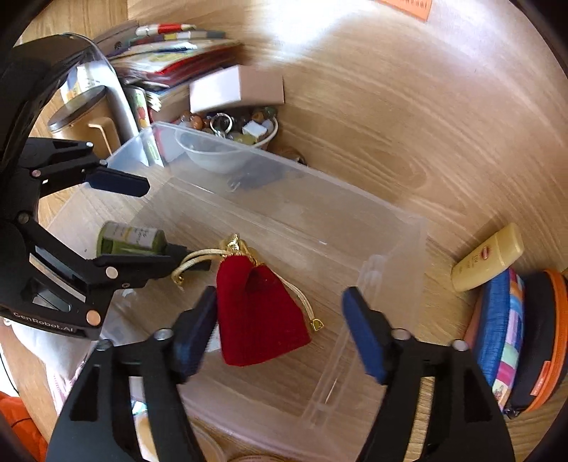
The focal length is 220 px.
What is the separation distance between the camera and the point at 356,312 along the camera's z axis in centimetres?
9.2

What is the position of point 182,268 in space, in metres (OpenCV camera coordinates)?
(-0.070, 0.023, 0.145)

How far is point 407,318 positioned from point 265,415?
0.121m

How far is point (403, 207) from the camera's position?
0.221 metres

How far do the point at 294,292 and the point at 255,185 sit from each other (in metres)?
0.096

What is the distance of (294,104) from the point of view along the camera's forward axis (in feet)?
0.681

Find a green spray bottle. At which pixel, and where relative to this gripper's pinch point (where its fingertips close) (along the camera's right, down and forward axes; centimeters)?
[131, 238], offset (-10.8, -3.5, 0.2)

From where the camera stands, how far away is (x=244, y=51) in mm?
181

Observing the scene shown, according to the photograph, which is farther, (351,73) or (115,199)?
(115,199)

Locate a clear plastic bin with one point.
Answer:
(394, 213)

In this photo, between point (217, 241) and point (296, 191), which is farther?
point (217, 241)

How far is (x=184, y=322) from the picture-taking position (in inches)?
3.16

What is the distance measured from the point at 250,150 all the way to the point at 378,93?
0.423ft

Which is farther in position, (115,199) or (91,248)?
(115,199)

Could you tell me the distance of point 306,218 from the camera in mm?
188

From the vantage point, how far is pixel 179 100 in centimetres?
17.7

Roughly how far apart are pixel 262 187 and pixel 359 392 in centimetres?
19.3

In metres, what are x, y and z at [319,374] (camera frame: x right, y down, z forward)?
(0.030, 0.106, 0.143)

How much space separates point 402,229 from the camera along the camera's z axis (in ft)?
0.474

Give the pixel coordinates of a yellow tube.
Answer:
(486, 259)
